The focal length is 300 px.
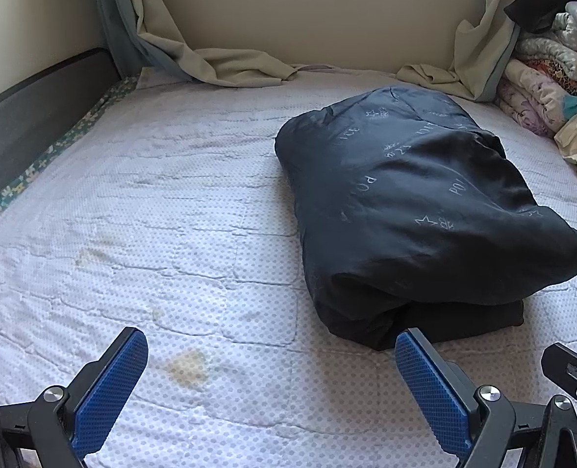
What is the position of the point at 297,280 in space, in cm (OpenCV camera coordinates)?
(0.9, 4.8, 31.0)

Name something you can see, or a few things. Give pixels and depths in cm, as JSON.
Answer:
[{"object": "white quilted bed", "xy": [180, 231], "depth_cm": 37.1}, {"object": "yellowish stain", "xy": [188, 364], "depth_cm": 23.7}, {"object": "dark navy padded jacket", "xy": [416, 216], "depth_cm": 20.2}]

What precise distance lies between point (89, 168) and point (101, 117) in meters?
0.376

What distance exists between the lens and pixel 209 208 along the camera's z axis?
15.96 inches

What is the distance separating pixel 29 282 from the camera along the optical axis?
0.998 feet

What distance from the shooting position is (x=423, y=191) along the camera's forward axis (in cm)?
21.3

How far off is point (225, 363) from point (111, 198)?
14.22 inches

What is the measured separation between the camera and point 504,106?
2.341ft

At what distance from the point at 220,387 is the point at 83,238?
31.1 centimetres

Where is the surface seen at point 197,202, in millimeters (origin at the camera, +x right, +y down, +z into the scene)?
(-130, -46, 419)

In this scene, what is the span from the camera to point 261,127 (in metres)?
0.599

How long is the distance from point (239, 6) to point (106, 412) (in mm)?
1124

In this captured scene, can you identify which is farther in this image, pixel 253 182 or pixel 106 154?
pixel 106 154

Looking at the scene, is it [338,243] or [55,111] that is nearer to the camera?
[338,243]

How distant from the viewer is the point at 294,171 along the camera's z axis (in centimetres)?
36.2

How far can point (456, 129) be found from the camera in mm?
247

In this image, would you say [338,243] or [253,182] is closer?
[338,243]

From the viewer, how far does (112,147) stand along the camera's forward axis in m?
0.608
